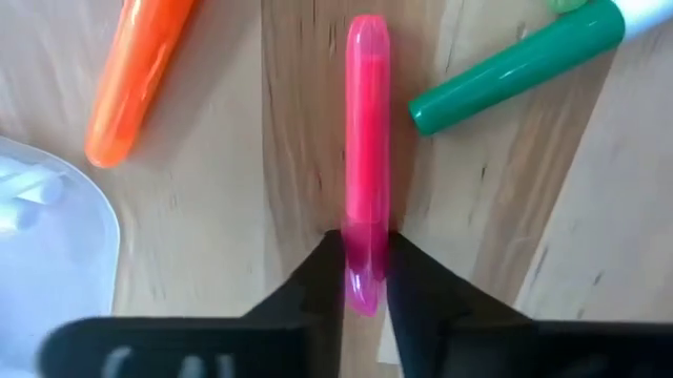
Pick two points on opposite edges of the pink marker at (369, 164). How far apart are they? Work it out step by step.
Physical size ~ 1.1 cm
Endpoints: (345, 164), (389, 165)
Size in the image = sqrt((389 - 345)**2 + (165 - 164)**2) = 44 px
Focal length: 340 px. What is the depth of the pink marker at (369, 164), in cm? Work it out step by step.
Depth = focal length * physical size / size in the image = 340 * 1.1 / 44 = 8.5 cm
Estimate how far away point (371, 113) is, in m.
0.081
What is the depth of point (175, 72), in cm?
8.6
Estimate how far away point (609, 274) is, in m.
0.107
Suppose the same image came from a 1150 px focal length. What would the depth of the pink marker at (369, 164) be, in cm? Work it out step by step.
Depth = focal length * physical size / size in the image = 1150 * 1.1 / 44 = 28.8 cm
